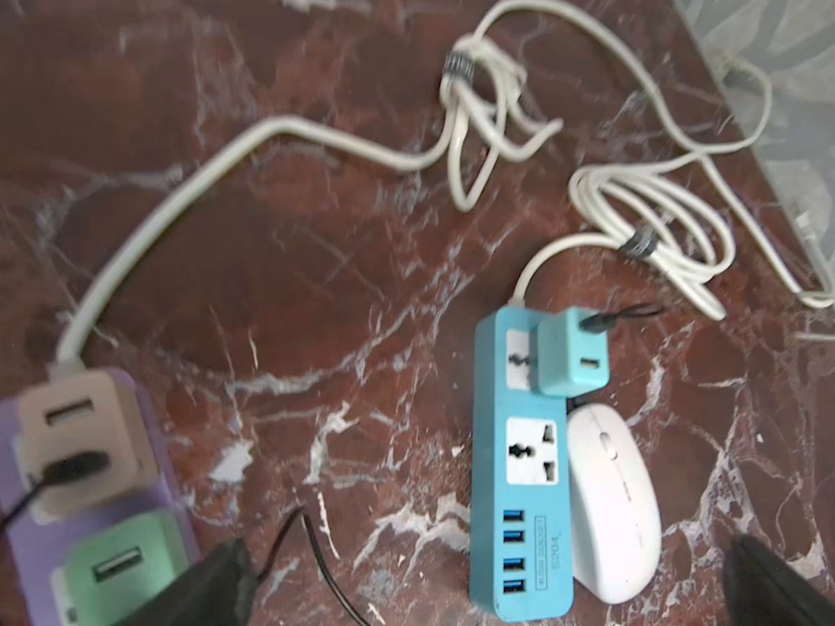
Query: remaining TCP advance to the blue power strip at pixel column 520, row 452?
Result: That'd be 14.3 centimeters.
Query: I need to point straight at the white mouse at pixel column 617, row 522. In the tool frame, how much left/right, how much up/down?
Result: The alignment correction needed for the white mouse at pixel column 617, row 522 in the gripper frame is 7.7 centimeters to the right and 14.8 centimeters down.
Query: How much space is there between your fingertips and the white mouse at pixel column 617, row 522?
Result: Looks like 21.0 centimeters.
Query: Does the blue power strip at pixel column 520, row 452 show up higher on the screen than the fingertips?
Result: Yes.
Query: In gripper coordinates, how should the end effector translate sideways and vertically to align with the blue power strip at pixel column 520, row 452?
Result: It's 2.0 centimeters to the right and 11.1 centimeters down.
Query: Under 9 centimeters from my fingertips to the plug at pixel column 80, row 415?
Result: No
